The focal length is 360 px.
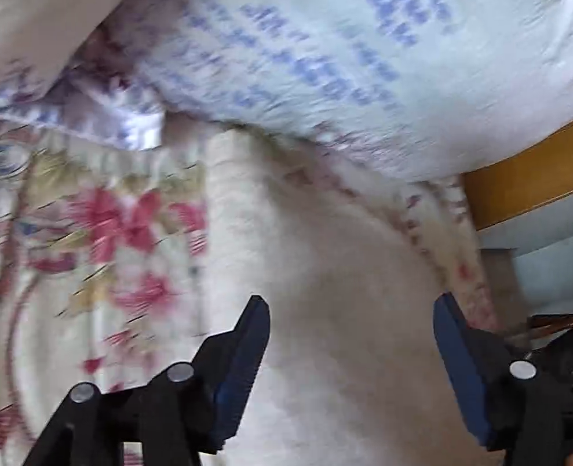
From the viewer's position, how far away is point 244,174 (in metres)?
0.221

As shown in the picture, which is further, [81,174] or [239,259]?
[239,259]

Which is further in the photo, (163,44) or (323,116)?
(323,116)

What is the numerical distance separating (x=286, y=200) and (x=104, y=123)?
0.421ft

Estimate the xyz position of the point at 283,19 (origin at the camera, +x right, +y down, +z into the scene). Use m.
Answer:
(-0.005, -0.082, 0.121)

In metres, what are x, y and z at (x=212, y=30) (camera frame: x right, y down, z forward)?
(-0.033, -0.079, 0.124)

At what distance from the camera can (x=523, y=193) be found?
4.462 feet

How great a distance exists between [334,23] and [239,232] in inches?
5.04

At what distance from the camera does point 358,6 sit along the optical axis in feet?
0.377

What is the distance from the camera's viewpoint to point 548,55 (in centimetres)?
13.6

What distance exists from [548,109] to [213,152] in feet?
0.742

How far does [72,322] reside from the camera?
0.134 m

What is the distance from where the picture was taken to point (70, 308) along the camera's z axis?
136 millimetres

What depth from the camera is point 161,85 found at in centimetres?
14.8

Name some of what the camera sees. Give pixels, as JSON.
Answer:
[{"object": "pale band", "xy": [331, 301]}]

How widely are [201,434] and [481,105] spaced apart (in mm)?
208

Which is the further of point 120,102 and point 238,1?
point 120,102

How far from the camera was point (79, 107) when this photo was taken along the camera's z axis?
14.2 cm
